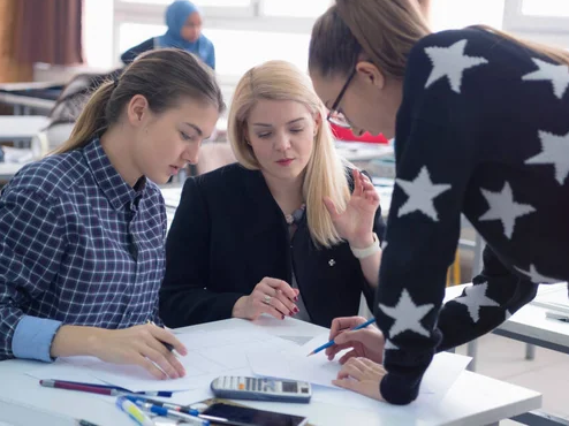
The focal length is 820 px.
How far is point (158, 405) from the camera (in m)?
1.091
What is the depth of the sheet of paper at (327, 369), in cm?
129.6
